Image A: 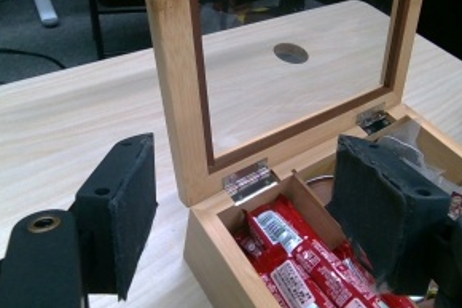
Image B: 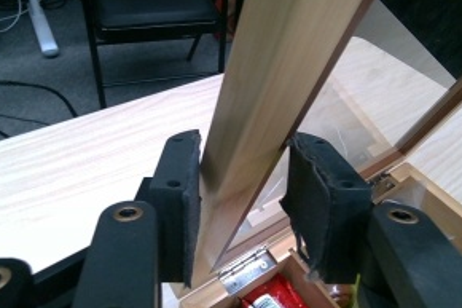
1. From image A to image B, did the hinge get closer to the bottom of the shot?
yes
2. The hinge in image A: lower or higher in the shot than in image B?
higher
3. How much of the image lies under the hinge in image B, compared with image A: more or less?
less
